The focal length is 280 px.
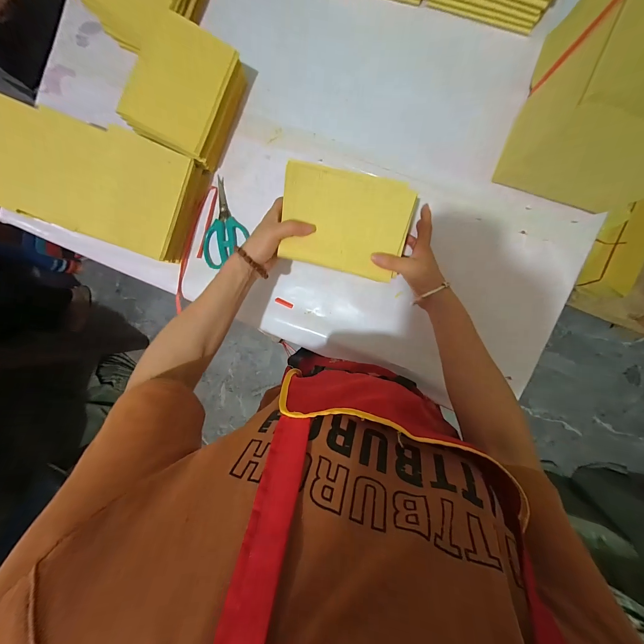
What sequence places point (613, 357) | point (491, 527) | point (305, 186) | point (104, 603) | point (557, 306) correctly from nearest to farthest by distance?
point (104, 603) < point (491, 527) < point (305, 186) < point (557, 306) < point (613, 357)

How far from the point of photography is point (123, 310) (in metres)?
1.563

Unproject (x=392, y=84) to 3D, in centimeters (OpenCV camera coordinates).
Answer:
(11.6, -39.4, 46.4)

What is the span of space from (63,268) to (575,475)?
9.037 feet

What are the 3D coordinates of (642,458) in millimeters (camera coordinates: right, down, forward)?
(1528, 650, 1338)

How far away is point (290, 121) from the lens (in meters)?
0.476

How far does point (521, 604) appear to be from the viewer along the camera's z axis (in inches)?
6.06

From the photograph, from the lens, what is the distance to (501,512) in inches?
8.00

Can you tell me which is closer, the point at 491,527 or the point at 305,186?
the point at 491,527

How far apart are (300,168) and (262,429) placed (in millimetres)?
299

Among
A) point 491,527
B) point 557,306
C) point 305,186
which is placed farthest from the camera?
point 557,306

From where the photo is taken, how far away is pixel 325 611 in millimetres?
130

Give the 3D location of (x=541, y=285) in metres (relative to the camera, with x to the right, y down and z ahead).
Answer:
(0.343, -0.057, 0.437)

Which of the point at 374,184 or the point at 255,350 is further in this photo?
the point at 255,350

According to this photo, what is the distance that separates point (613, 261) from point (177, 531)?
1402 millimetres

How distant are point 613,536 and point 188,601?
149.0 centimetres

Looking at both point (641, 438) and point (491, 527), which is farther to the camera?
point (641, 438)

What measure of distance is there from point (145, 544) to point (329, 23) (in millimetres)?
689

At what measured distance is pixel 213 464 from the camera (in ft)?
0.636

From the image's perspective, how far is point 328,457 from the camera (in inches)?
7.84

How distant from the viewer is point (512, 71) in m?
0.429

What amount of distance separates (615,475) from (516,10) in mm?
1721

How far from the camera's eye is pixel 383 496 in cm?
18.6
